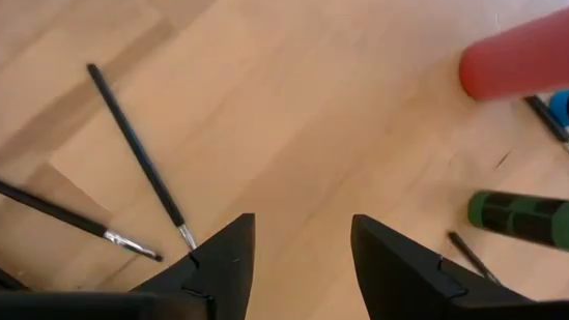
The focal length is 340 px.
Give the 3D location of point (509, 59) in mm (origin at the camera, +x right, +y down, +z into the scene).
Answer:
(150, -67, 230)

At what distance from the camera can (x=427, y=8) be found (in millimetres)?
256

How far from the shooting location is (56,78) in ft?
0.588

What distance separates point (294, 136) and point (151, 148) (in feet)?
0.298

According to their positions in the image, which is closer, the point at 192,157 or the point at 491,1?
the point at 192,157

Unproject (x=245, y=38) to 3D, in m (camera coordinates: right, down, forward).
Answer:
(-0.025, -0.076, 0.213)

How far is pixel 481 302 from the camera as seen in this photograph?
57 millimetres

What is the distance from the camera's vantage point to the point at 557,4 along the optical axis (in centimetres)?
30.0

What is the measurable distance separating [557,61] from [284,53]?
0.162 metres

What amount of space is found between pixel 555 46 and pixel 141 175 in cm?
25.5

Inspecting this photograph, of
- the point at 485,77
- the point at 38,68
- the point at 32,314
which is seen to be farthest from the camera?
the point at 485,77

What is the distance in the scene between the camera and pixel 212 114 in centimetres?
20.8

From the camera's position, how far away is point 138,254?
0.195m

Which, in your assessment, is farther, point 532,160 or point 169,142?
point 532,160

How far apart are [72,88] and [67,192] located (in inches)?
2.28

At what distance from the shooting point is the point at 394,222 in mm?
253

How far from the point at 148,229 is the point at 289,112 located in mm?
115

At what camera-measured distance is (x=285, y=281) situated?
0.741ft

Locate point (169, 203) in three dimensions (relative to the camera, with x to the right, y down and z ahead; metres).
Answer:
(-0.069, 0.026, 0.197)

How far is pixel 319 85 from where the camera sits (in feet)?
0.754

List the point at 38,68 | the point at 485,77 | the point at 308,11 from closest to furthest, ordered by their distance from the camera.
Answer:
1. the point at 38,68
2. the point at 308,11
3. the point at 485,77

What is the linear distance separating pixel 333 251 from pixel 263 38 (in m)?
0.151

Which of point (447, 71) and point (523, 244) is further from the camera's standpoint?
point (523, 244)
